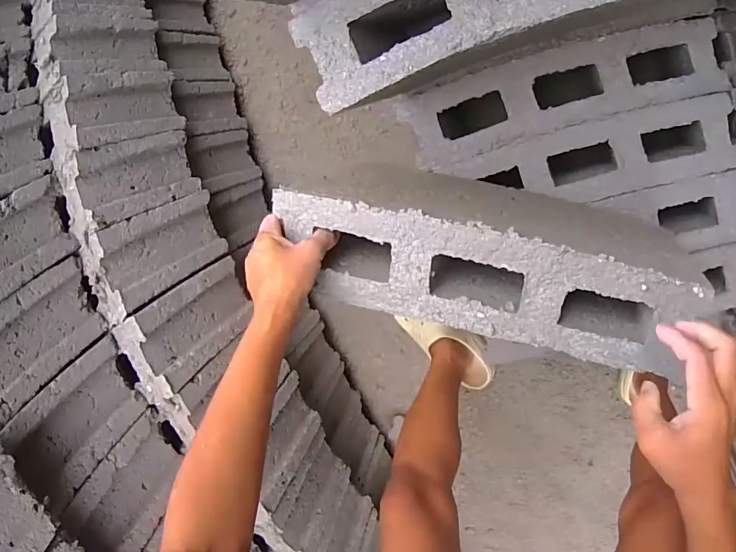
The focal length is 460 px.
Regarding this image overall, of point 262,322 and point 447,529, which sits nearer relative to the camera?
point 262,322

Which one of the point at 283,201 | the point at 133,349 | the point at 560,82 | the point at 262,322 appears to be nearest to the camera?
the point at 262,322

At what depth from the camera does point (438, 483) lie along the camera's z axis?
20.84 inches

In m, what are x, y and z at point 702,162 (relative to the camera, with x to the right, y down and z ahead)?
(0.384, -0.156, 0.438)

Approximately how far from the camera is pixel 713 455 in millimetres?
215

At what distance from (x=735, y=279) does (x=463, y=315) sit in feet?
1.32

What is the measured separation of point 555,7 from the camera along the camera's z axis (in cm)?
28.0

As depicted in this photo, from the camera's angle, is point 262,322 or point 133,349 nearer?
point 262,322

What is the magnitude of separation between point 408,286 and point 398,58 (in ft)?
0.64

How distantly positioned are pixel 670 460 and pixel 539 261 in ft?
0.60

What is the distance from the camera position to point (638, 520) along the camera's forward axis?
0.40 m

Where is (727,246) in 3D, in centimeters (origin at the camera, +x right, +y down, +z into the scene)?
(44.7, -5.6, 45.9)

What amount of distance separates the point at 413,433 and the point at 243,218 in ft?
1.43

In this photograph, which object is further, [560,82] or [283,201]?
[560,82]

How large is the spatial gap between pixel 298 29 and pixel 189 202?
31.2cm

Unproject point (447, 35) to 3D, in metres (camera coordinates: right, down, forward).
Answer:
(0.046, -0.185, 0.318)

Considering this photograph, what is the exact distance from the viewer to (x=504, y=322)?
382 millimetres

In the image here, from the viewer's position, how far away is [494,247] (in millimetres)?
360

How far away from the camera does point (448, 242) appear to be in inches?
14.73

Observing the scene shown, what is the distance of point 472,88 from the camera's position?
513 millimetres

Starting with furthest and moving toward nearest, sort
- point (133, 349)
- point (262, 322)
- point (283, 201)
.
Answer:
point (133, 349), point (283, 201), point (262, 322)

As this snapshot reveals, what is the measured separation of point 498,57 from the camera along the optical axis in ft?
1.61

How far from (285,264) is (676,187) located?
44.4 cm
